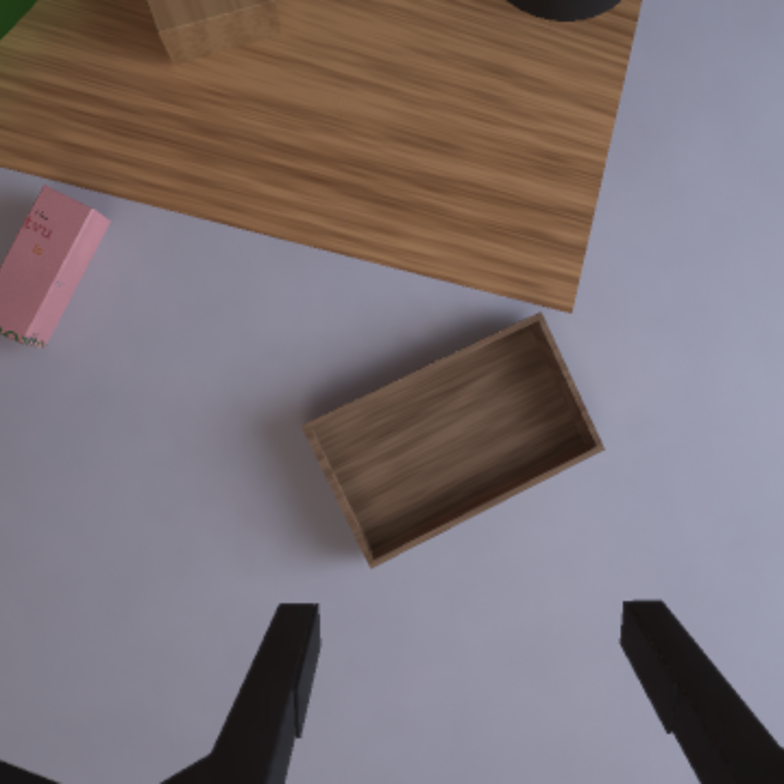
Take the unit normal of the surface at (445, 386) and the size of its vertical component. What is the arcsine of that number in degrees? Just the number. 90
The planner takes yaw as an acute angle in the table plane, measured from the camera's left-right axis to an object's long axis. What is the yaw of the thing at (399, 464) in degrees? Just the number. 26
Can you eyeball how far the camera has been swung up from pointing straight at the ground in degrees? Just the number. 4
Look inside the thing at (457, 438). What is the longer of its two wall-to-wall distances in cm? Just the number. 10.8
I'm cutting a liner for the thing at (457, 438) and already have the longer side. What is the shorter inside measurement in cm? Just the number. 6.1
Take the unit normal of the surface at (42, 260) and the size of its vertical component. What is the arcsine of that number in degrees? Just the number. 90
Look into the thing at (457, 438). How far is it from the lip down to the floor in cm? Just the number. 1.4
